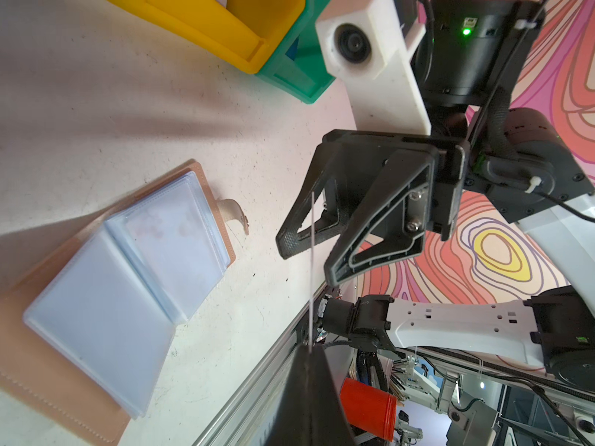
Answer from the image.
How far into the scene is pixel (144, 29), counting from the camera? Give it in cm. Approx. 16.7cm.
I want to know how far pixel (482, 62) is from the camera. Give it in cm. Approx. 17.2cm.
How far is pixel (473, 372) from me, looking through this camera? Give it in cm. Approx. 66.2cm.
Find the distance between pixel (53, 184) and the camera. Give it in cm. Approx. 13.6cm.
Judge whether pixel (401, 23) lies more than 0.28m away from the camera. No.
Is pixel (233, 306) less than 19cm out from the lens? No.
